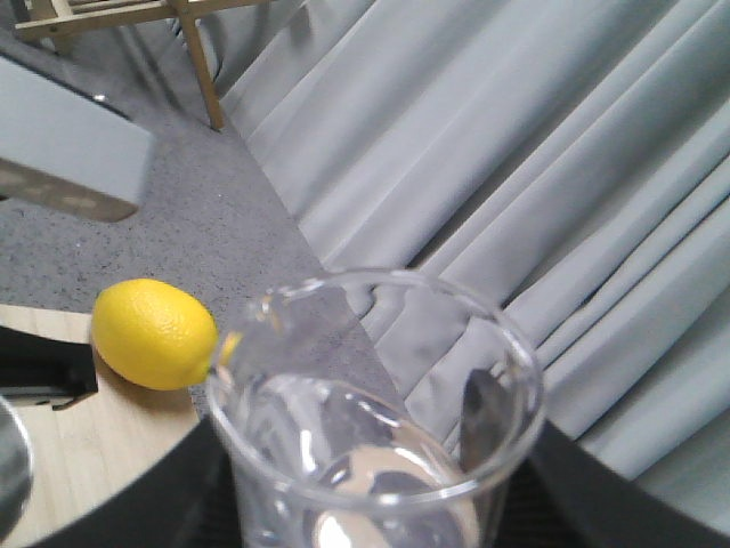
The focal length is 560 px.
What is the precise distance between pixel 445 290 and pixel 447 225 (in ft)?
2.05

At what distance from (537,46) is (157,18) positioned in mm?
477

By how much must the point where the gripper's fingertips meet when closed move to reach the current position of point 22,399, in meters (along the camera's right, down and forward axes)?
(-0.108, 0.010, 0.056)

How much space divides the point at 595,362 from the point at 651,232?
0.459 feet

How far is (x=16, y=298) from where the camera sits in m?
0.39

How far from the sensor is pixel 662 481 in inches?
20.81

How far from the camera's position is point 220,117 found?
88.2 centimetres

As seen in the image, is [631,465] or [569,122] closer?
[631,465]

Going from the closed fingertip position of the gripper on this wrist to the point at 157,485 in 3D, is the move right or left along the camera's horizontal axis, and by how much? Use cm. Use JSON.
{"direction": "left", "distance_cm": 2.9}

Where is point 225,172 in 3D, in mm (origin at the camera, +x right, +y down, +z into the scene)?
(-204, -126, 794)

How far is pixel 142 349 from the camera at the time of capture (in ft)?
1.12

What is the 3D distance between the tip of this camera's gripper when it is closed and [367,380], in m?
0.04

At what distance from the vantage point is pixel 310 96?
0.85 m

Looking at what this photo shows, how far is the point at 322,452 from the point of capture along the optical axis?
0.12 m

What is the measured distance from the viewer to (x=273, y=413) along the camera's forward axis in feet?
0.35

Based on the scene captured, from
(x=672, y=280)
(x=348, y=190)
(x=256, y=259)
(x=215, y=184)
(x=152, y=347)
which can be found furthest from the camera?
(x=348, y=190)

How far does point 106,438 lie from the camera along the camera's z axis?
334mm

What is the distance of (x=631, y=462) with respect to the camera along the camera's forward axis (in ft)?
1.73

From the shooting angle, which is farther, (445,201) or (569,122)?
(445,201)

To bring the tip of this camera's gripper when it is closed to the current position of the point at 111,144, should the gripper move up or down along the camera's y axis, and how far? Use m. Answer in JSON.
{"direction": "up", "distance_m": 0.059}

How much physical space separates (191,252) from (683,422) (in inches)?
19.70

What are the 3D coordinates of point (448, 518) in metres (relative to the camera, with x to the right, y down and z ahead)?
(0.011, 0.035, 0.076)

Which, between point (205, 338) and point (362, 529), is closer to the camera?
point (362, 529)

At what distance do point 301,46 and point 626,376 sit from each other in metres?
0.67

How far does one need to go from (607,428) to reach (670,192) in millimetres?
242

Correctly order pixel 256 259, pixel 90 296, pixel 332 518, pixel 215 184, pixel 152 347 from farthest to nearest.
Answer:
pixel 215 184 → pixel 256 259 → pixel 90 296 → pixel 152 347 → pixel 332 518

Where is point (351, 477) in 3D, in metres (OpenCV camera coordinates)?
(-0.004, 0.044, 0.114)
